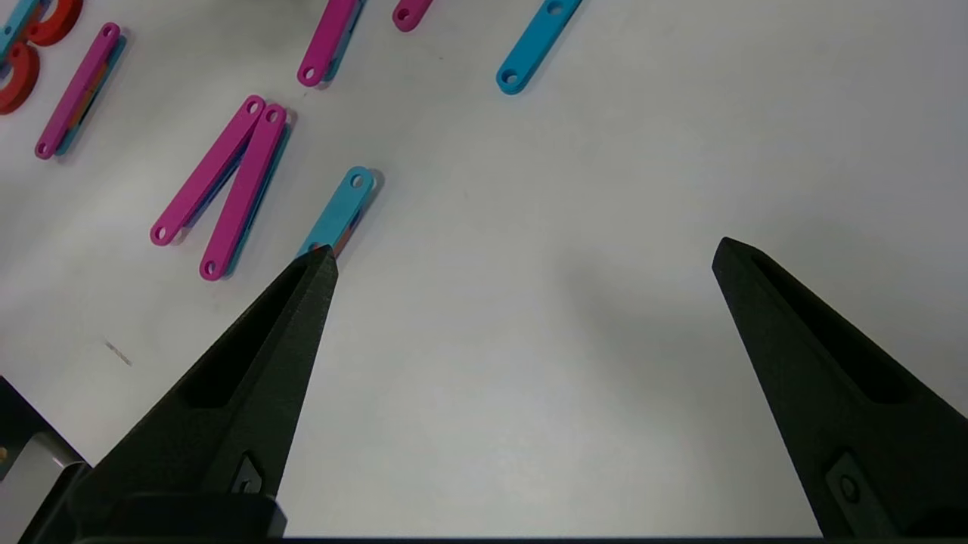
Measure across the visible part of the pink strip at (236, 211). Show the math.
True size ≈ 12.8 cm
Endpoints: (209, 280), (279, 106)
Size in pixels = √((279 − 209)² + (280 − 106)²) = 188 px
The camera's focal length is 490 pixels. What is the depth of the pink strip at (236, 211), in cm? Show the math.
Distance = focal length × true size / size in pixels = 490 × 12.8 / 188 = 33.4 cm
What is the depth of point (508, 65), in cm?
29.7
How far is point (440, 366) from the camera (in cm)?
28.0
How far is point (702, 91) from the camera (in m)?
0.268
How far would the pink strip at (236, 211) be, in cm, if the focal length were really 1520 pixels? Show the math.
Distance = focal length × true size / size in pixels = 1520 × 12.8 / 188 = 103.5 cm
